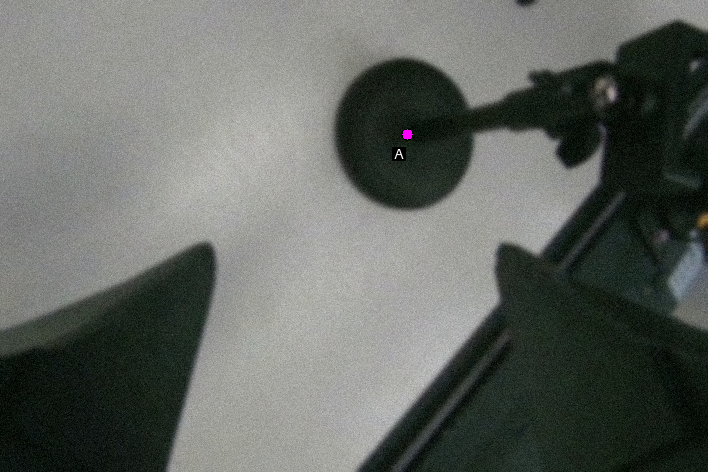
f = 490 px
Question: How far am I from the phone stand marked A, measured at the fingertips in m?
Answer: 0.214

